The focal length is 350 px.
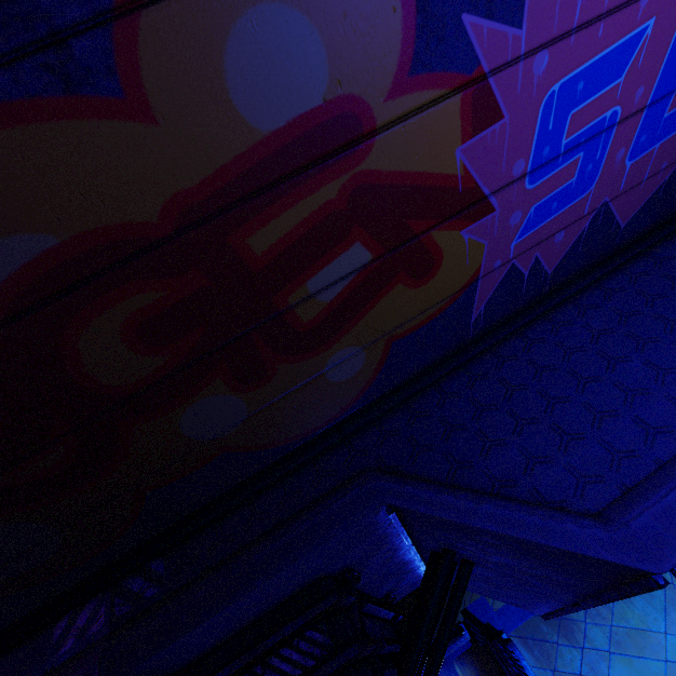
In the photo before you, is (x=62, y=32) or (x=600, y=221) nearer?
(x=62, y=32)

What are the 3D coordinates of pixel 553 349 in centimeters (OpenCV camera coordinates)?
(244, 13, 393)

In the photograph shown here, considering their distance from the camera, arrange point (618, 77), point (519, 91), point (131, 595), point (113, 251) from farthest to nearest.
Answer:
point (131, 595) → point (618, 77) → point (519, 91) → point (113, 251)

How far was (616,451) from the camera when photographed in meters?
3.13

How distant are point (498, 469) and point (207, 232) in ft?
10.6

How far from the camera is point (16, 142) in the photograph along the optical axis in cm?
148

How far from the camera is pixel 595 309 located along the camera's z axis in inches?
162

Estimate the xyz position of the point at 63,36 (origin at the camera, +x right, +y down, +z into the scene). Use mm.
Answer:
(-1087, -1193, 1358)

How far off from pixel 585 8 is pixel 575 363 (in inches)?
119

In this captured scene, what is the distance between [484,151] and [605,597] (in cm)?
439

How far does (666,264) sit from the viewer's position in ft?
13.9

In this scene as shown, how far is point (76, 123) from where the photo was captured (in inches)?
60.0

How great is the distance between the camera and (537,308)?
4.24 metres

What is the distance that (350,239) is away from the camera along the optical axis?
2.53 m

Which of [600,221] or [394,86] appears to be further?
[600,221]

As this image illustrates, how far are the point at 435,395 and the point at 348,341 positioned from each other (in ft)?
4.68

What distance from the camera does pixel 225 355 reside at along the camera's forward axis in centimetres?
265

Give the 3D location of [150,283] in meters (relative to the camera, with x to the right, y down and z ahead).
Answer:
(-1.13, -0.33, 2.08)

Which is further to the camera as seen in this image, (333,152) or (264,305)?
(264,305)

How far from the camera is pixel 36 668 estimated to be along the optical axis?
10.8 feet

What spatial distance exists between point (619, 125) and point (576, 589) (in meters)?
4.62

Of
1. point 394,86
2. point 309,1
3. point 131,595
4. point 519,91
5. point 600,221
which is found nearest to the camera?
point 309,1

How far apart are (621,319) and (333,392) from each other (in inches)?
133
